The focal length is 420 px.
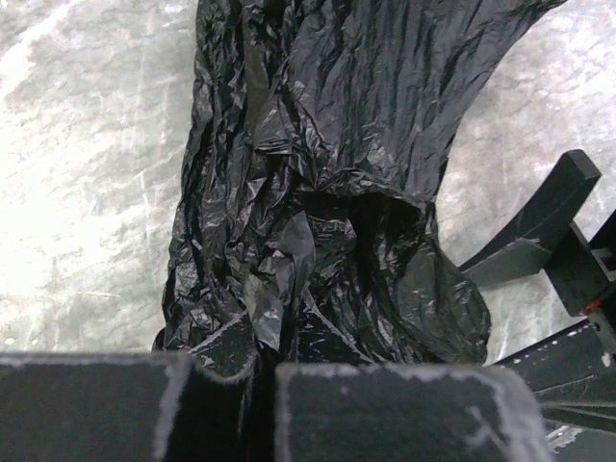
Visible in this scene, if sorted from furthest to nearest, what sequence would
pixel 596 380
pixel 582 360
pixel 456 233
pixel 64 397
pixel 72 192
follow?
pixel 582 360 > pixel 456 233 > pixel 72 192 > pixel 596 380 > pixel 64 397

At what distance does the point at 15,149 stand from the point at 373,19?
7.75 inches

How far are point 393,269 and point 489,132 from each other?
0.183m

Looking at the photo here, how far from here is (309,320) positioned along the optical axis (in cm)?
9.8

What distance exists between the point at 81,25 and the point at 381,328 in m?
0.236

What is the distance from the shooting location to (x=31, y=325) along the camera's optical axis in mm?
211

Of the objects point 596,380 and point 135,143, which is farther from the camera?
point 135,143

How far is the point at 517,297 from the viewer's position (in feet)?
1.042

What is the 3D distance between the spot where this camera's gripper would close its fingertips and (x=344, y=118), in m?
0.086

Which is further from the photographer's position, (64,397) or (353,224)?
(353,224)

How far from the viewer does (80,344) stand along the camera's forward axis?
8.58 inches

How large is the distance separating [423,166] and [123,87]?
0.174 metres

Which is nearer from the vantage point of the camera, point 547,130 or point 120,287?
point 120,287

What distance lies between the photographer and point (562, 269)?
10.47 inches

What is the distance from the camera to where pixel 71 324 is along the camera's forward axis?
218 millimetres

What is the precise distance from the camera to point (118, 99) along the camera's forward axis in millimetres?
236

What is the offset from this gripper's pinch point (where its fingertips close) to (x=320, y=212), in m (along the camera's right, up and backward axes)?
(0.013, 0.027, -0.044)

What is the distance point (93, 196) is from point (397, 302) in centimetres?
17.2

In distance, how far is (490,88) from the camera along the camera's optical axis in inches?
12.98

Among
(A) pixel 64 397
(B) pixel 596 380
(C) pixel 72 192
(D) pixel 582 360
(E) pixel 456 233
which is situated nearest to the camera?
(A) pixel 64 397

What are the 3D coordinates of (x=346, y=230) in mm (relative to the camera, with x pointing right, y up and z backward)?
(18, 0, -195)

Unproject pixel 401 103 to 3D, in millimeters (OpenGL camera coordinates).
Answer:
(45, 61, -198)

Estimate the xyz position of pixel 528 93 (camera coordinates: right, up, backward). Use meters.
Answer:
(0.183, 0.114, -0.343)

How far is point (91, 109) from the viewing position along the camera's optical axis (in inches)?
9.10

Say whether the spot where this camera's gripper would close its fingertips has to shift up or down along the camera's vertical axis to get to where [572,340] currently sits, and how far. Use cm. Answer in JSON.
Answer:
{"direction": "down", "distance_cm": 6.9}

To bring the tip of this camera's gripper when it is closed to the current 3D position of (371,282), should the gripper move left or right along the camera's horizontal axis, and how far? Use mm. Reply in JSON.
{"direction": "right", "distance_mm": 39}

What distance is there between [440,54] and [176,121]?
5.93 inches
